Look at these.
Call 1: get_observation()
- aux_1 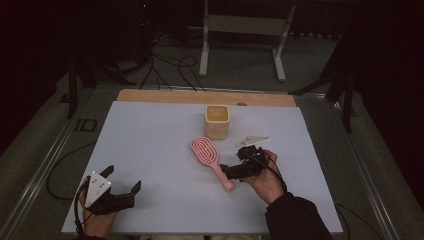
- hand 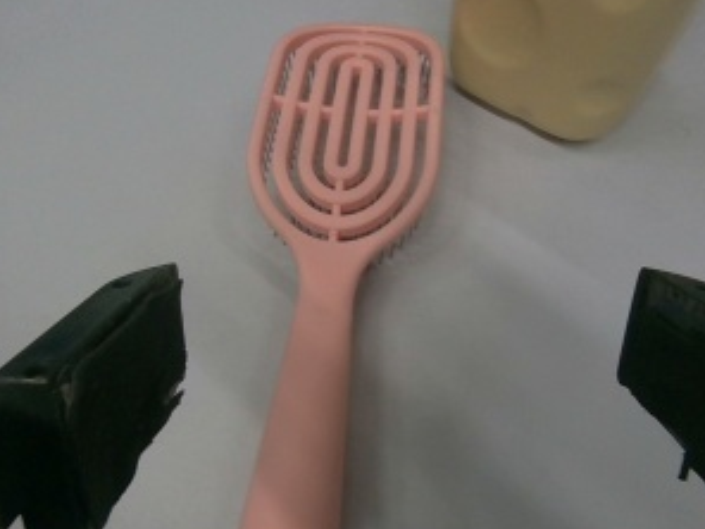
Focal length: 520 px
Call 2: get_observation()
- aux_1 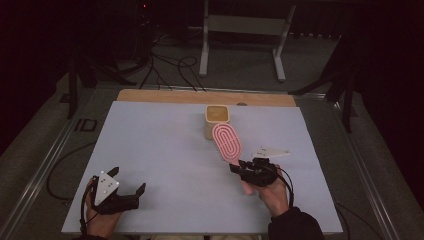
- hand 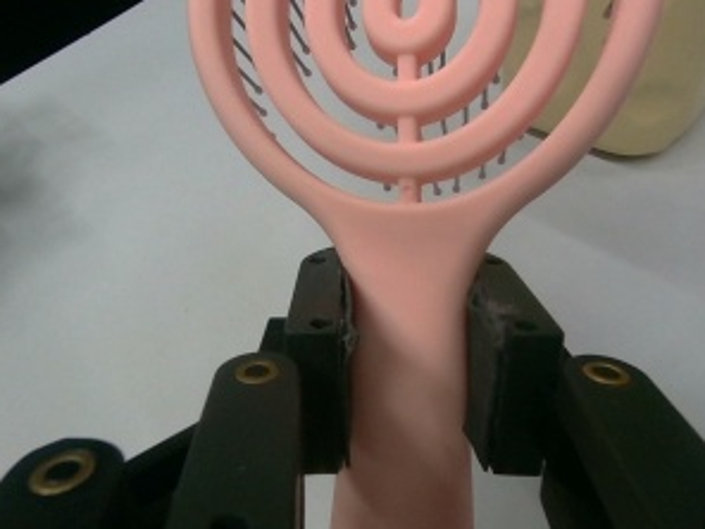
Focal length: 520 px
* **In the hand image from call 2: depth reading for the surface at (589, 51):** 8 inches
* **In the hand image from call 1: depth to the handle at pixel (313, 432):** 6 inches
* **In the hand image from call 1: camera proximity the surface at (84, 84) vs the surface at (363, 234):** the surface at (363, 234)
